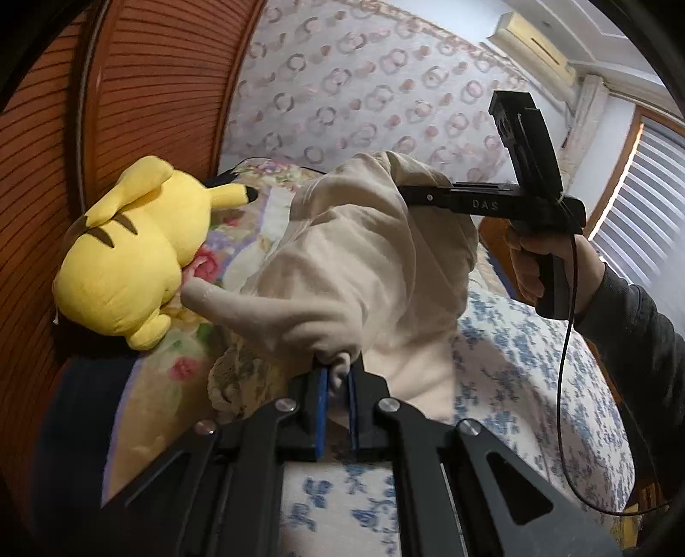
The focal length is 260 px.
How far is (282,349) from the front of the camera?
10.8cm

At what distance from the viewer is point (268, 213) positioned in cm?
77.6

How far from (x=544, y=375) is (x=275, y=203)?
89.2cm

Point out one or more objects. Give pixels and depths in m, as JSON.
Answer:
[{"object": "bed", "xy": [534, 356], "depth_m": 0.285}, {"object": "beige garment", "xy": [364, 265], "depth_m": 0.150}]

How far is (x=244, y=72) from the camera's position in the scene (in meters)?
1.345

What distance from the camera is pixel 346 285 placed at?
0.420 ft

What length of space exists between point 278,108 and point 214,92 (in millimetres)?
1100

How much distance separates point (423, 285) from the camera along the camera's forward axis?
0.670ft

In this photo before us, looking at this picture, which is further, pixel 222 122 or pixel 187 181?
pixel 222 122

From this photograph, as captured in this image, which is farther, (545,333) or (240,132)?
(240,132)

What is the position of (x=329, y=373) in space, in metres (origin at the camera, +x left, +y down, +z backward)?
(0.004, 0.036, -0.102)

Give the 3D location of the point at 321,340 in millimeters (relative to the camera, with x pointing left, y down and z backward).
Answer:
(8, 23, -105)

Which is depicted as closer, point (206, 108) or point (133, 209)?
point (133, 209)

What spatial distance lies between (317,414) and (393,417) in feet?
0.078

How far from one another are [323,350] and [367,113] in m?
1.989

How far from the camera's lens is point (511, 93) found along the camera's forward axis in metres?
0.128

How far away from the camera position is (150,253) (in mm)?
337

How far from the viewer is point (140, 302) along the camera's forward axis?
12.11 inches
